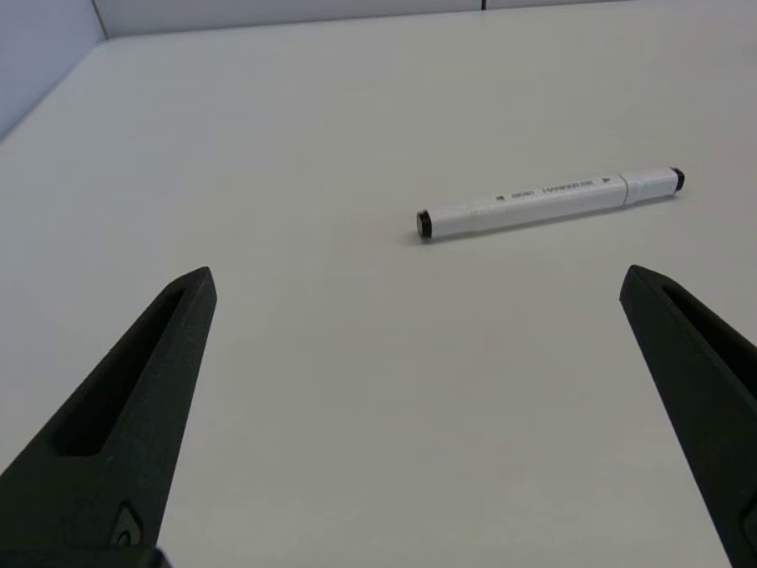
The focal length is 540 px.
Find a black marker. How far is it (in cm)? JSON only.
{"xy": [550, 201], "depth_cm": 29.0}
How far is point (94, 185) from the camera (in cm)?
36.1
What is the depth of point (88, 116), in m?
0.445
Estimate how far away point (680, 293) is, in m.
0.105
